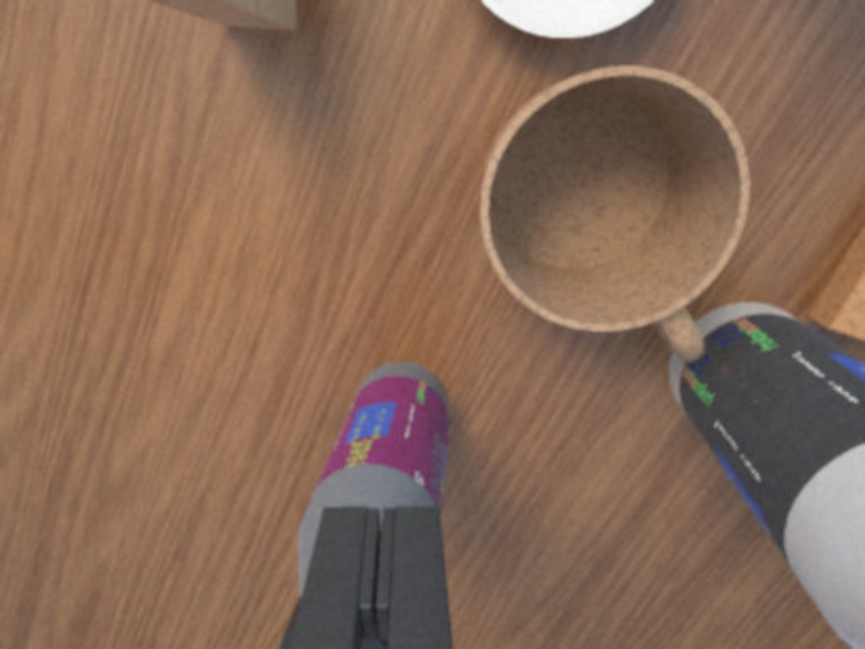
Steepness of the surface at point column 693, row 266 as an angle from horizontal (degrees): 90
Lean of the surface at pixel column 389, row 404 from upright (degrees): 0
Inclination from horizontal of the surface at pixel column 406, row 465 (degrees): 90
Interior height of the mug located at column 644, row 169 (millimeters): 63
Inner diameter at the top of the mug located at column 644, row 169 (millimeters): 73
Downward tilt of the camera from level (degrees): 69
